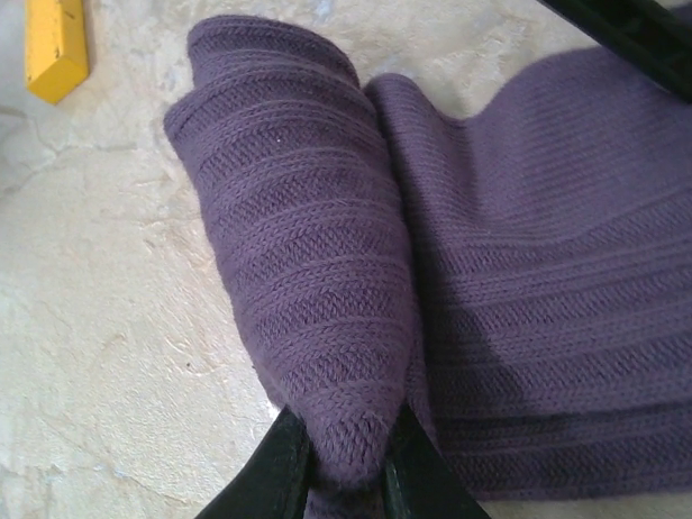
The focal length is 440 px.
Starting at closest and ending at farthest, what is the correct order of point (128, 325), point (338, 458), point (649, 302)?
point (338, 458)
point (649, 302)
point (128, 325)

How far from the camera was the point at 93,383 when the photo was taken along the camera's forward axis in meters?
0.159

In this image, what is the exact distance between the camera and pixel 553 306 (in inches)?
3.73

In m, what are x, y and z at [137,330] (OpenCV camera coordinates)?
(-0.075, 0.026, 0.157)

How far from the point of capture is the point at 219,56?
9.7 cm

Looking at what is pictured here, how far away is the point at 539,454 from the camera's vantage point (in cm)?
8.9

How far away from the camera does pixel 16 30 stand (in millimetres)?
293

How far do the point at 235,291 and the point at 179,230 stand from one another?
88 mm

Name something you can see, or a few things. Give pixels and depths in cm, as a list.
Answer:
- small yellow block (54,42): 22.5 cm
- purple sock (299,216): 8.5 cm

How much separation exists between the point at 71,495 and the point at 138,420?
36 millimetres

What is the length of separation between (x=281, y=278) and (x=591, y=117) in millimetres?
82

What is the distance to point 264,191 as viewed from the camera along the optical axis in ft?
0.284

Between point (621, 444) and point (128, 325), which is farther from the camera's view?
point (128, 325)

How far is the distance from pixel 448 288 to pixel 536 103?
0.170 ft

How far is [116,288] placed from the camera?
6.66 inches

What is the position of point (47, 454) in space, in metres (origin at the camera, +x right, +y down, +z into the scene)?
(-0.108, 0.071, 0.158)

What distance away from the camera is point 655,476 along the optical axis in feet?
0.268

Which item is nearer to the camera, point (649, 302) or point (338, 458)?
point (338, 458)
